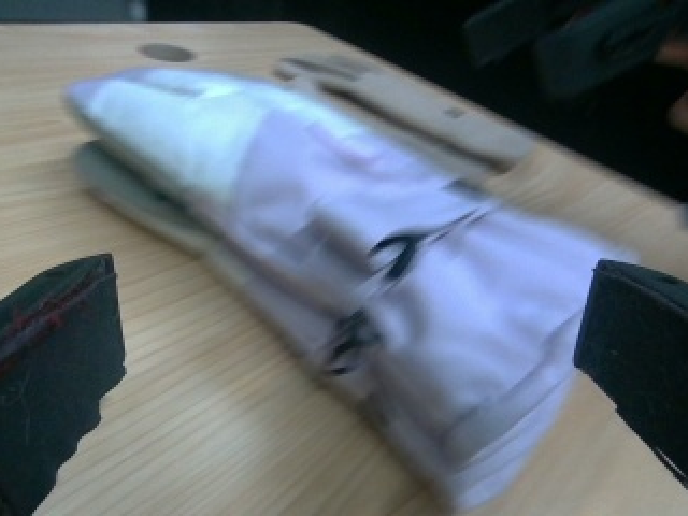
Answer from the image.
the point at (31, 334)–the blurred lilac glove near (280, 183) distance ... 129 millimeters
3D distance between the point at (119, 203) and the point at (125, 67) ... 213 millimeters
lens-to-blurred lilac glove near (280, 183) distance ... 181 millimeters
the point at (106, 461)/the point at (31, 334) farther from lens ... the point at (106, 461)
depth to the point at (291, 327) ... 189 millimeters
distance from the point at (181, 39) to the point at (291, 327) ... 395 millimeters
